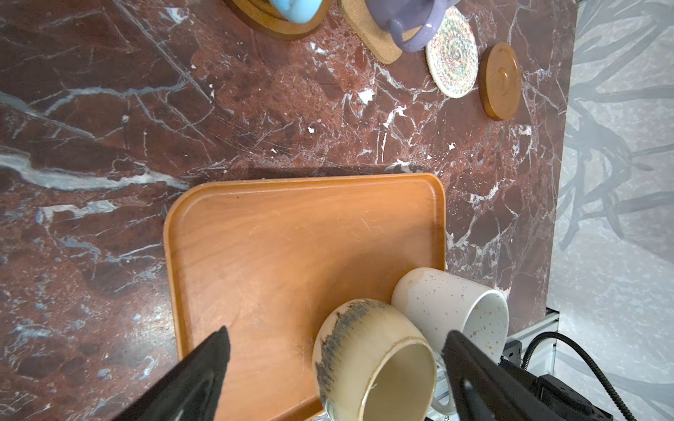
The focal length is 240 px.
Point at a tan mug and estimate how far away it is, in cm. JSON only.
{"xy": [375, 373], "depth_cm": 16.7}
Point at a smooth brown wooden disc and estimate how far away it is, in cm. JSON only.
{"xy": [499, 76], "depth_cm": 37.5}
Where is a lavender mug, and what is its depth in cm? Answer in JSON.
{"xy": [398, 16], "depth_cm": 22.7}
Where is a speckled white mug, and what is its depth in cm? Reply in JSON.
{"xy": [445, 303], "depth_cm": 22.9}
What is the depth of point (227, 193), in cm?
19.3
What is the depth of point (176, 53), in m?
0.173
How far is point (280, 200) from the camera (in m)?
0.216
